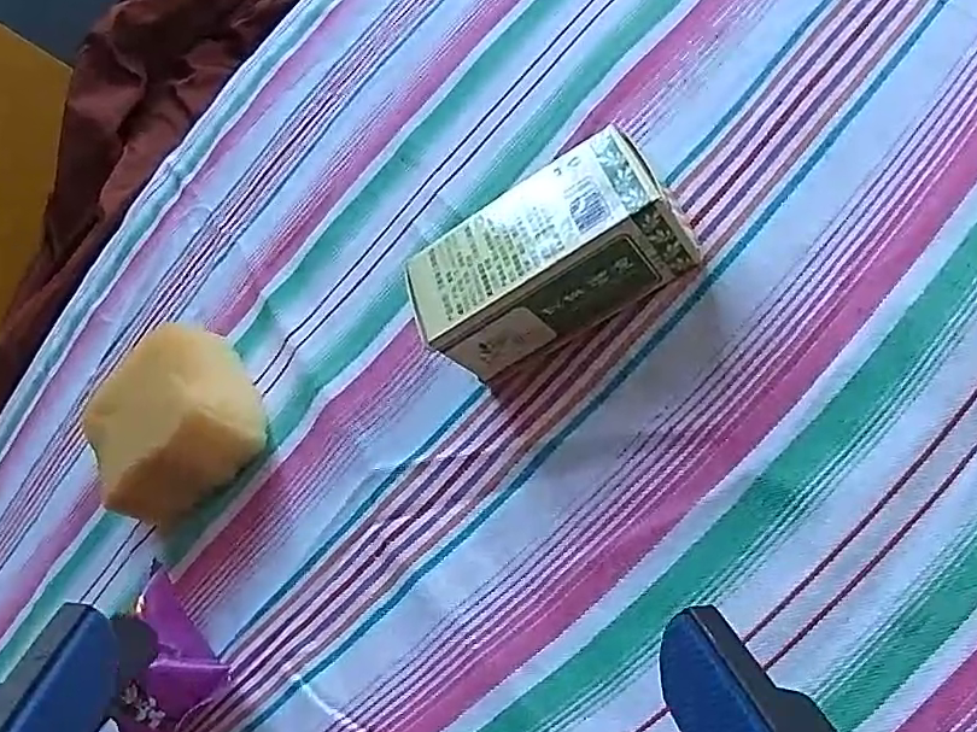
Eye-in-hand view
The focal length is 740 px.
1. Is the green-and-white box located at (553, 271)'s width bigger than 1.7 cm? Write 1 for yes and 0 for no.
1
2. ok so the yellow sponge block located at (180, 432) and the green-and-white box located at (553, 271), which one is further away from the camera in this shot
The more distant is the yellow sponge block.
